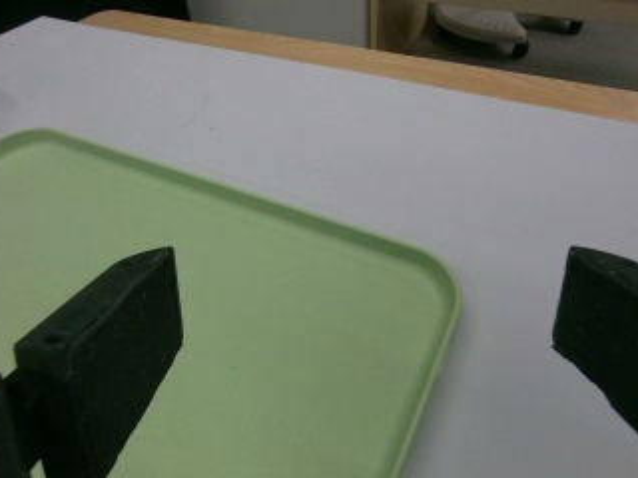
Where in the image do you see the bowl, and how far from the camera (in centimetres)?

not in frame

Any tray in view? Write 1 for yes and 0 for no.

1

